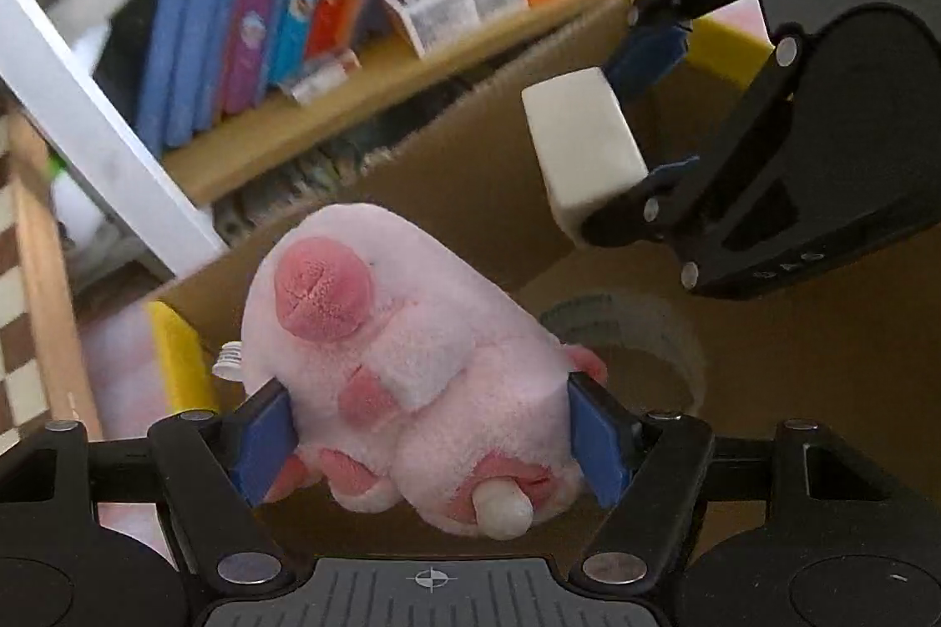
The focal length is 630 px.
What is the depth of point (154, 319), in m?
0.208
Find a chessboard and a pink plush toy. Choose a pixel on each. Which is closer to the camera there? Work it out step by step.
Chessboard: pixel (7, 372), depth ≈ 29.2 cm
Pink plush toy: pixel (425, 387), depth ≈ 12.9 cm
Comparison: 12.9 < 29.2
Answer: pink plush toy
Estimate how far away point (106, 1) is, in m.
0.328
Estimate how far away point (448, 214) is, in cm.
25.7
